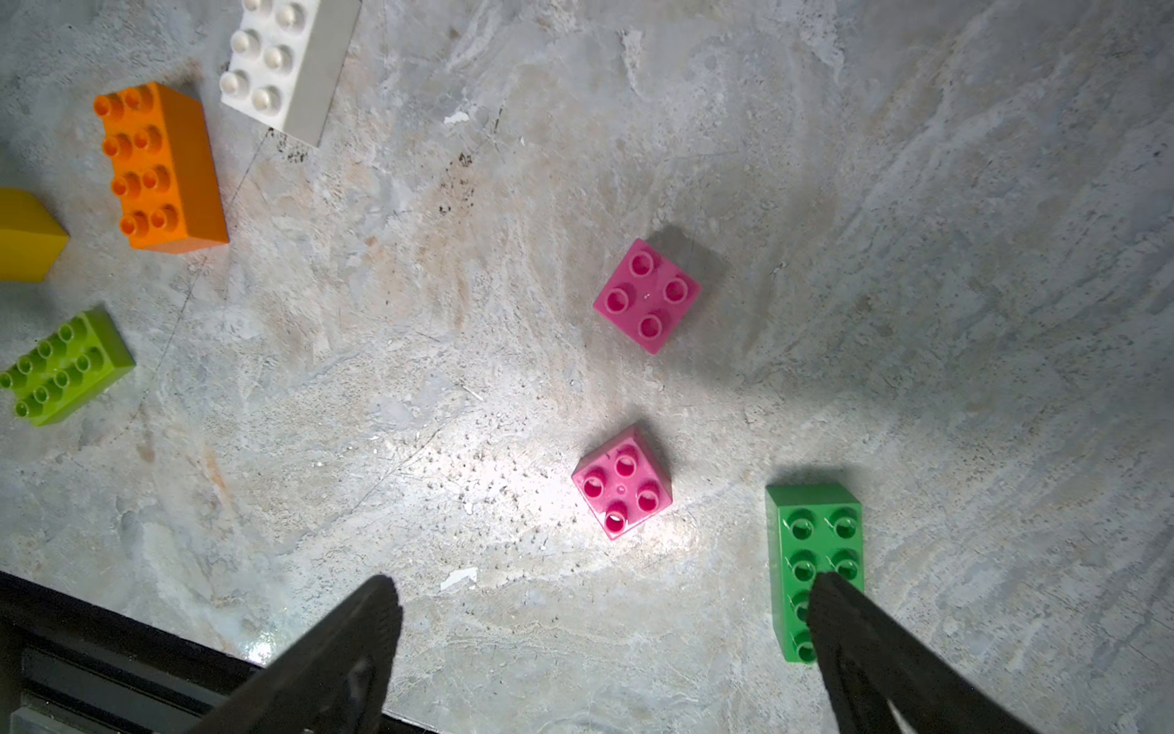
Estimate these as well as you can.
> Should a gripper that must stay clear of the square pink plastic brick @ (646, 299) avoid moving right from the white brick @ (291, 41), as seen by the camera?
Yes.
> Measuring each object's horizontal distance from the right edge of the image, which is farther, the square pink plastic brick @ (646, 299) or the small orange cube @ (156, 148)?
The small orange cube.
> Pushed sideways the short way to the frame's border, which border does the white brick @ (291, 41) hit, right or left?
Left.
